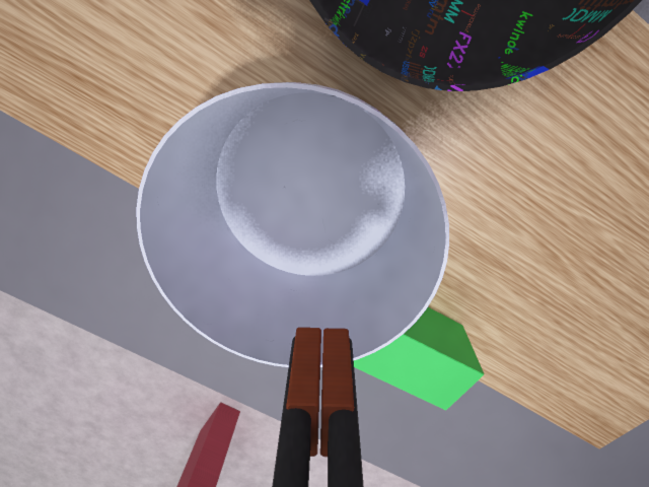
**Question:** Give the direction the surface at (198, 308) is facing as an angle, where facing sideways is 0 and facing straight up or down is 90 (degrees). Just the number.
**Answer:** 1

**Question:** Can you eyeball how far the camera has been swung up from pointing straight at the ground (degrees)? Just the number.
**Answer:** 26

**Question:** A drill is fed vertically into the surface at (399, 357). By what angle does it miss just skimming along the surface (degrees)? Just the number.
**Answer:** 90

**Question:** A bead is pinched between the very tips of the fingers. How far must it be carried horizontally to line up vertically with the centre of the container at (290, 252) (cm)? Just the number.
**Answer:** 2.9

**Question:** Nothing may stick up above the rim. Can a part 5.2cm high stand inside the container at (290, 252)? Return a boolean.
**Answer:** True

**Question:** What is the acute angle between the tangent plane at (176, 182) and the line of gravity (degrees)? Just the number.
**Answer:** 4

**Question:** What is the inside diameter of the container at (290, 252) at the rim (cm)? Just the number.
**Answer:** 12.8

